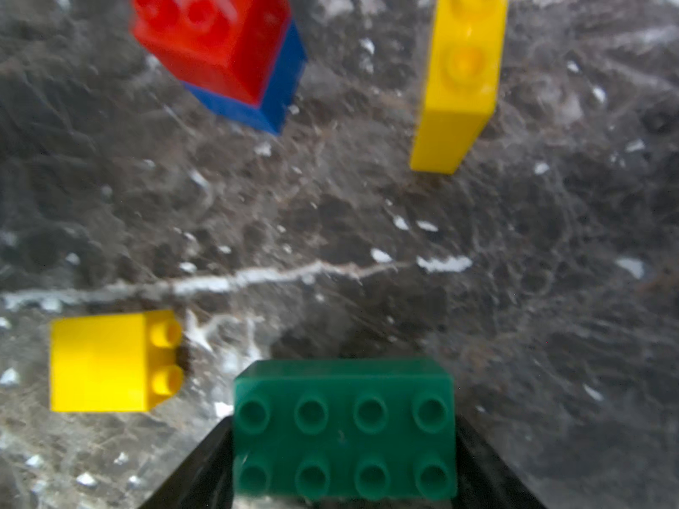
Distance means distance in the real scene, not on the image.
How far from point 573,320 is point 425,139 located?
0.074 m

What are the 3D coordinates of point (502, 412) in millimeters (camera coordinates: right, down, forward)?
(55, 50, 95)

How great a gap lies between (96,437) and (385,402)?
12.4 cm

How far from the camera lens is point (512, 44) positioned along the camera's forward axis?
0.103 m

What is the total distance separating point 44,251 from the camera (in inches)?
4.96

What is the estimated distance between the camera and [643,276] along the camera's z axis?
0.302 ft

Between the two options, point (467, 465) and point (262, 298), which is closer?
point (467, 465)

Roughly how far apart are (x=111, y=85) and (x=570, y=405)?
0.212 metres

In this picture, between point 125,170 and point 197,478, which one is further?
point 125,170

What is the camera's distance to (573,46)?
0.100 m

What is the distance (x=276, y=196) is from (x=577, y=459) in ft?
0.439

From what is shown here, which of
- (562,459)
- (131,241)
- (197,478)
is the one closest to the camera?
(197,478)

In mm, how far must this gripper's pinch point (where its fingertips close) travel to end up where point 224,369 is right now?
50

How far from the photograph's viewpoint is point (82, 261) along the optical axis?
0.123 m

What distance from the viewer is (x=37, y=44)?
0.438 ft

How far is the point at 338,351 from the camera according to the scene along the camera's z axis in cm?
10.5

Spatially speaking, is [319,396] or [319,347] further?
[319,347]

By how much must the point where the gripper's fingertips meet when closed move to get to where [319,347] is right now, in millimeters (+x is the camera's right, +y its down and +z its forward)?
(-8, -21, 12)

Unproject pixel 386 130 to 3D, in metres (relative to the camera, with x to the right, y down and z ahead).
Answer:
(0.018, -0.043, 0.107)

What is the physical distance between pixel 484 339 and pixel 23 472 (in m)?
0.196

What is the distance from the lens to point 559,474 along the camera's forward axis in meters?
0.092

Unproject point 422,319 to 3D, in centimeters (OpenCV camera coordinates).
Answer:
(2.9, 2.2, 10.1)

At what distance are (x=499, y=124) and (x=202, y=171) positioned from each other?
11.4 centimetres

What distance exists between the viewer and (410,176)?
105 millimetres

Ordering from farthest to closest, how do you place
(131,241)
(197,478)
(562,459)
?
(131,241), (562,459), (197,478)

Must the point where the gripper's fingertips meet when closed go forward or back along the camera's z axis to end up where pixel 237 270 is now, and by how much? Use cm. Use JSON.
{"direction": "forward", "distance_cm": 1.8}

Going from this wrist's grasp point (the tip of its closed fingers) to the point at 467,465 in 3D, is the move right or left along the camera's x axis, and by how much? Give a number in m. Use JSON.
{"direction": "right", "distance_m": 0.033}
